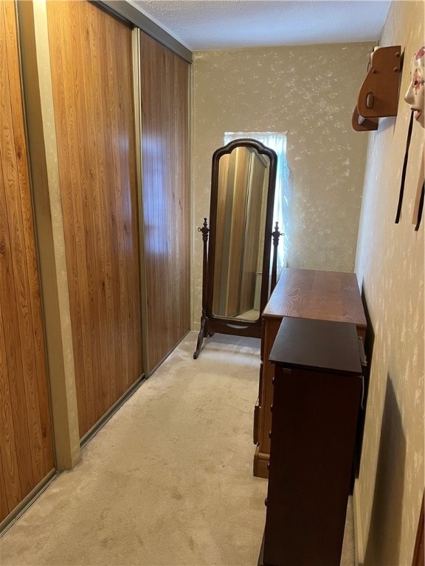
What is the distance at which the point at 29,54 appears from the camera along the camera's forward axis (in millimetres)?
1569

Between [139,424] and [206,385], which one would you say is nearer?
[139,424]

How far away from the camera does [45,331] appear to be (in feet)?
5.97

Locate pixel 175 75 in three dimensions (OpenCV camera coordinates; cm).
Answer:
(-27, -154, 296)

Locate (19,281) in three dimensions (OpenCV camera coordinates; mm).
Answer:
(-791, -8, 1637)

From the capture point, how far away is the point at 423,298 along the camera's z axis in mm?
844

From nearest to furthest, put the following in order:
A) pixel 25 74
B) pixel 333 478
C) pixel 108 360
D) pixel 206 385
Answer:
pixel 333 478, pixel 25 74, pixel 108 360, pixel 206 385

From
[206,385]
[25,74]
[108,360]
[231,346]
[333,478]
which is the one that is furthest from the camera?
[231,346]

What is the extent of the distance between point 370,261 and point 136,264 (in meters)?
1.43

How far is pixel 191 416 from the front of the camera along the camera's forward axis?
2.45 meters

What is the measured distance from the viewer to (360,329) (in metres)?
1.60

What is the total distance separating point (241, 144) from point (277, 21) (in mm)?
783

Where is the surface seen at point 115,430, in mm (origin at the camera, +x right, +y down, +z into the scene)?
(-560, 854, 2305)

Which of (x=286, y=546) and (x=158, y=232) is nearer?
(x=286, y=546)

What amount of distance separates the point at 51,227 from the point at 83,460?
1.20 metres

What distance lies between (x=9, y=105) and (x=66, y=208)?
19.2 inches

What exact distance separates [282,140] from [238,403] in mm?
2029

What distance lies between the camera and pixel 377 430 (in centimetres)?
134

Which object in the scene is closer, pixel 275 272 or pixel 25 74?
pixel 25 74

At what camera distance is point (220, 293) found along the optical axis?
3.24 m

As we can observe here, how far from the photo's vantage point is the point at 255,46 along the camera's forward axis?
9.97 ft

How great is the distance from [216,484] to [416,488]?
1.32 m

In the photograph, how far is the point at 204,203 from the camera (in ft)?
11.4
